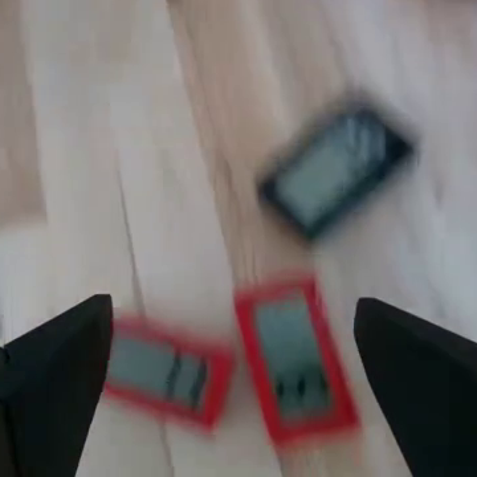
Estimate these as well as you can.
<question>From the tips of the fingers, how far forward along the approach axis is the grey display seen at (284, 326) (mm)? Digits only.</question>
<answer>54</answer>
<question>Would you say the grey display seen at (284, 326) is left or right of the gripper?</question>
<answer>right</answer>
